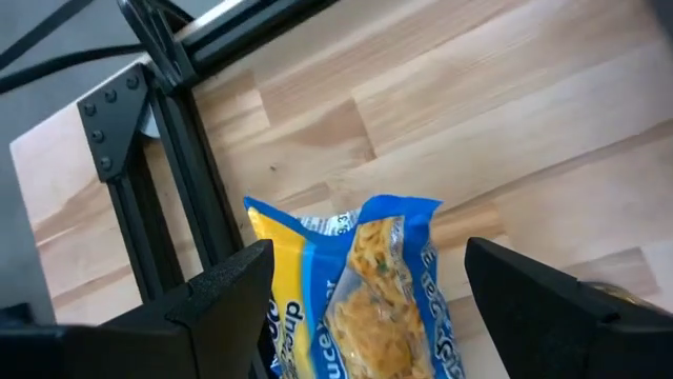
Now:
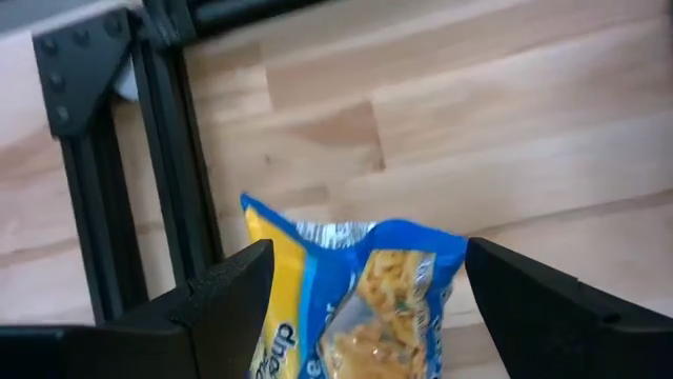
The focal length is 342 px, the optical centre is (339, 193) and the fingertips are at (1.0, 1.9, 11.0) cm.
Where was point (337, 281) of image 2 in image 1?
[336, 261]
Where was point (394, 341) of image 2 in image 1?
[384, 302]
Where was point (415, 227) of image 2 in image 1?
[393, 199]
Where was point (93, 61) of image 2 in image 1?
[121, 113]
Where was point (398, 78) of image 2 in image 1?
[375, 73]
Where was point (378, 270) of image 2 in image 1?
[361, 241]
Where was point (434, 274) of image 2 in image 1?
[406, 233]
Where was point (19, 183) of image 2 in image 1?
[82, 226]
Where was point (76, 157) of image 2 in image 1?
[120, 195]
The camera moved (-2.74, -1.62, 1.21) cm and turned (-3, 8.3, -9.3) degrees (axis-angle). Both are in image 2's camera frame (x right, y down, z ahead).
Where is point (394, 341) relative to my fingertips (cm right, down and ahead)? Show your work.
Same point in image 1: (384, 302)
Lens distortion: small
Corrected for the turn = (384, 302) rotated by (3, -8.3, 9.3) degrees = (318, 284)
Disparity in x = 318 − 394 = -76 px
Pixels from centre = 318 − 339 = -21 px
Depth = (focal length × move right − pixels from centre × move ahead) / disparity = (342 × (-2.74) − (-21) × 1.21) / (-76) = (-937.08 − (-25.41)) / (-76) = -911.67 / (-76) = 12.0 cm
Right of the camera = (x − centre x) × depth / focal length = (394 − 339) × 12.0 / 342 = 1.9 cm
Down from the camera = (y − centre y) × depth / focal length = (341 − 193) × 12.0 / 342 = 5.2 cm
From the fingertips = (right, down, depth) − fingertips = (1.9, 5.2, 12.0) − (1.0, 1.9, 11.0) = (0.9, 3.3, 1.0) cm
If I closed now, would that point be between the fingertips? no
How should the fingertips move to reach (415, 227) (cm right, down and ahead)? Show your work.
Same point in image 1: (393, 199)
Lens distortion: small
Corrected for the turn = (393, 199) rotated by (3, -8.3, 9.3) degrees = (343, 186)
Disparity in x = 343 − 415 = -72 px
Pixels from centre = 343 − 339 = 4 px
Depth = (focal length × move right − pixels from centre × move ahead) / disparity = (342 × (-2.74) − 4 × 1.21) / (-72) = (-937.08 − 4.84) / (-72) = -941.92 / (-72) = 13.1 cm
Right of the camera = (x − centre x) × depth / focal length = (415 − 339) × 13.1 / 342 = 2.9 cm
Down from the camera = (y − centre y) × depth / focal length = (227 − 193) × 13.1 / 342 = 1.3 cm
From the fingertips = (right, down, depth) − fingertips = (2.9, 1.3, 13.1) − (1.0, 1.9, 11.0) = (1.9, -0.6, 2.1) cm
If I closed now, would that point be between the fingertips? no
